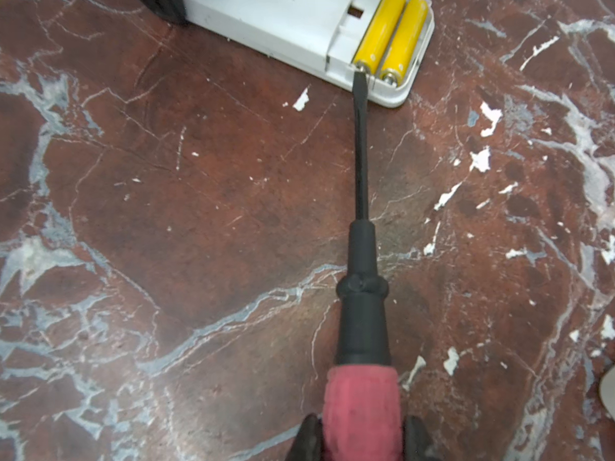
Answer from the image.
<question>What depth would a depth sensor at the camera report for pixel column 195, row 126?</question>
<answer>~151 millimeters</answer>
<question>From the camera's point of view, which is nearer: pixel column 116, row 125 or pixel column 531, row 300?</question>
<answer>pixel column 531, row 300</answer>
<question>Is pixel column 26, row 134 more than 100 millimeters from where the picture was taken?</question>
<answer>yes</answer>
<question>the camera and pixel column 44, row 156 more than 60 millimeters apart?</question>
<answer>yes</answer>
